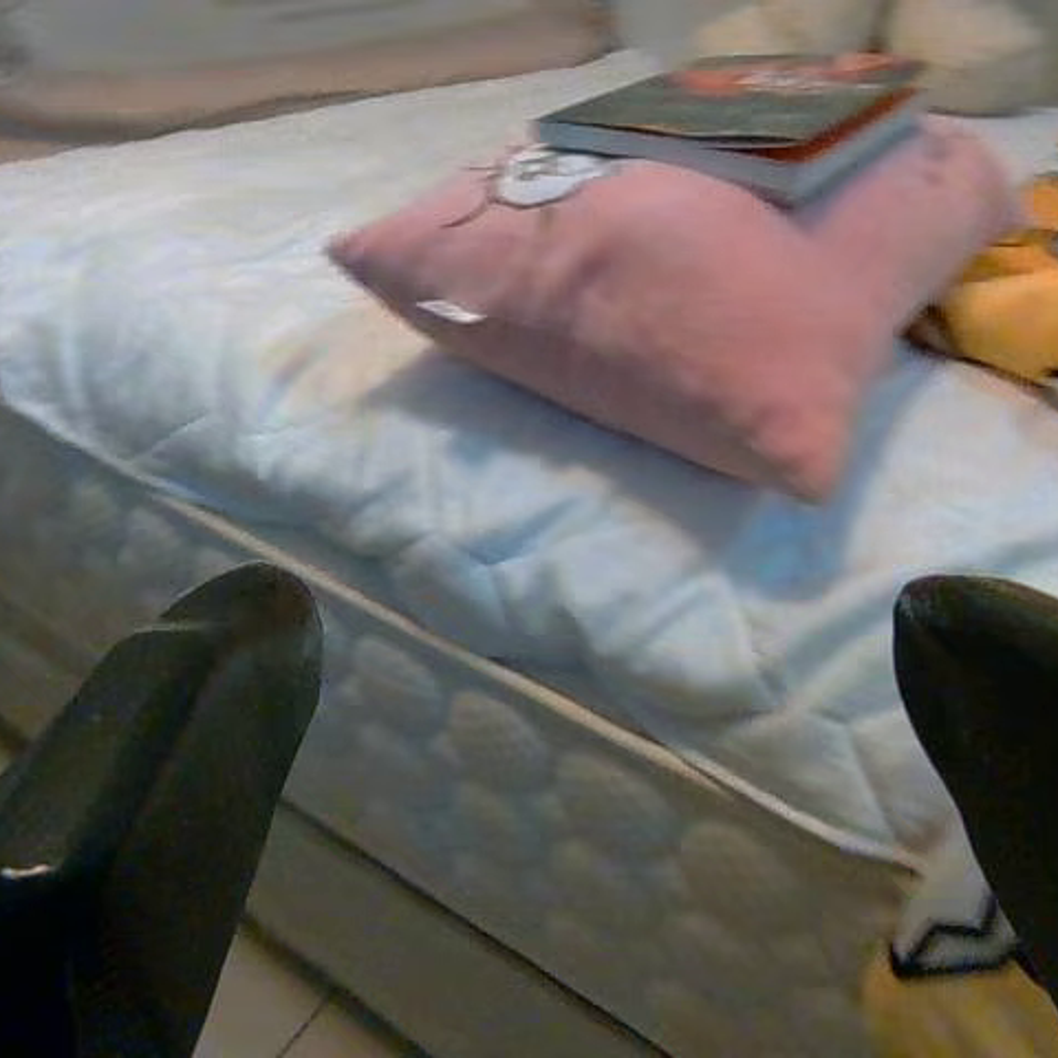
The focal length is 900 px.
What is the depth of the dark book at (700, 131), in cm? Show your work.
True size ≈ 19.2 cm
Endpoints: (538, 131), (911, 131)
Apparent size = 911 − 538 = 373 px
Distance from the camera = focal length × true size / apparent size = 900 × 19.2 / 373 = 46.3 cm
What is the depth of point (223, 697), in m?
0.07
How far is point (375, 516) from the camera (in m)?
0.43
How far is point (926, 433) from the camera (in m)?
0.43
